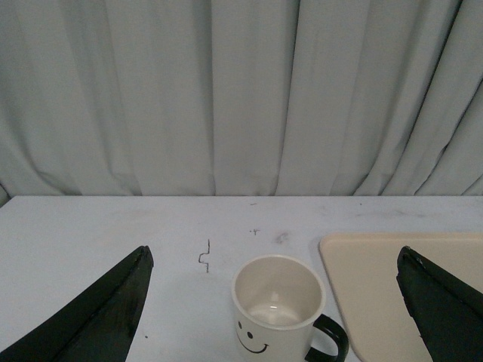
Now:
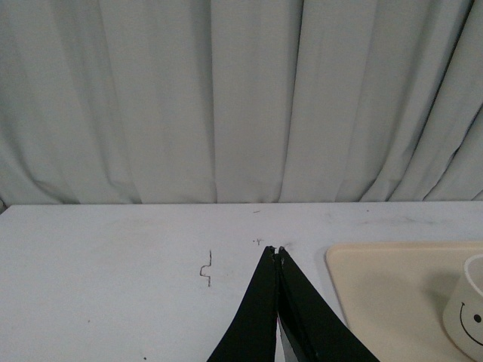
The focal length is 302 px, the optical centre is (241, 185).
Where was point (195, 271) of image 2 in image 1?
[193, 259]
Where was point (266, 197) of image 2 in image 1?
[263, 191]
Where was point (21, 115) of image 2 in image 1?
[27, 107]
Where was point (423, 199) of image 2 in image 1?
[415, 193]
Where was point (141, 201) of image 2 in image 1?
[142, 193]
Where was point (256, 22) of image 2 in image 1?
[254, 20]
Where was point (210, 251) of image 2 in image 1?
[208, 240]
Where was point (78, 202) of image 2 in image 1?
[81, 193]
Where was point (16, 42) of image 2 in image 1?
[24, 36]
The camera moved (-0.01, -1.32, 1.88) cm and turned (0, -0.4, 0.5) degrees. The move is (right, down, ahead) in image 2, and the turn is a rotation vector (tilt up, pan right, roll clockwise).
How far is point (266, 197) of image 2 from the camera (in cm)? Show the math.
Match in image 1: (263, 191)
Lens distortion: small
With the camera's turn undone = (263, 191) rotated by (0, 0.4, -0.5) degrees = (265, 191)
Parallax in y = 191 − 197 = -6 px, too small to triangulate
Depth ≈ 57.0 cm
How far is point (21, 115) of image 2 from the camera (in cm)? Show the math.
Match in image 1: (27, 107)
Lens distortion: small
With the camera's turn undone = (27, 107) rotated by (0, 0.4, -0.5) degrees = (29, 109)
Parallax in x = 29 − 21 = 8 px, too small to triangulate
Depth ≈ 45.5 cm
